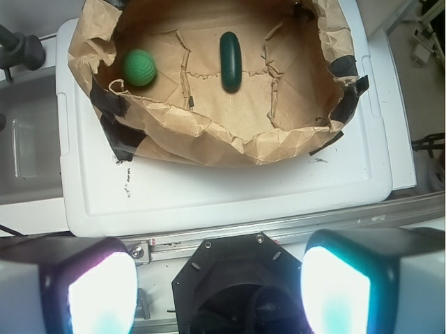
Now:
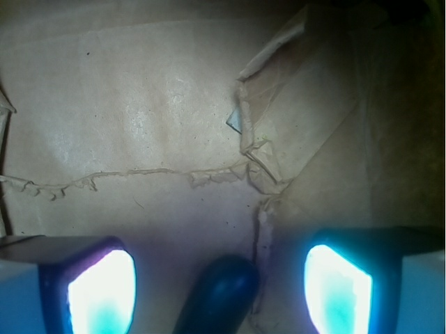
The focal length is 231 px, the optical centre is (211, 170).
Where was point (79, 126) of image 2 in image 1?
[213, 57]
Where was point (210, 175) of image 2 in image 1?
[255, 72]
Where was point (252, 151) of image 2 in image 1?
[269, 63]
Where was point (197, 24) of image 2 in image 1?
[251, 25]
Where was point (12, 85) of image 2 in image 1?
[190, 43]
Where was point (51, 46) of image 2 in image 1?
[204, 32]
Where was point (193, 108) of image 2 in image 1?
[250, 51]
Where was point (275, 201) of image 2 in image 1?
[278, 80]
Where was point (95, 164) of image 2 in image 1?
[218, 68]
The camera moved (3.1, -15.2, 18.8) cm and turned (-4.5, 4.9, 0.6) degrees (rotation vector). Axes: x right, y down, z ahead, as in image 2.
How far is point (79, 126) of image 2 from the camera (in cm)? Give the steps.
Match in image 1: (213, 57)
Lens distortion: too large to triangulate
Estimated depth ≈ 9.4 cm
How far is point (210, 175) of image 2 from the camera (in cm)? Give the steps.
Match in image 1: (255, 72)
Lens distortion: small
Without the rotation = (255, 72) rotated by (4.5, -4.9, -0.6) degrees = (235, 51)
Parallax in y = 51 − 175 = -124 px
Pixels from centre = 51 − 170 = -119 px
Depth = (focal length × move down − pixels from centre × move ahead) / parallax = (231 × (-15.2) − (-119) × 18.8) / (-124) = (-3511.2 − (-2237.2)) / (-124) = -1274 / (-124) = 10.3 cm
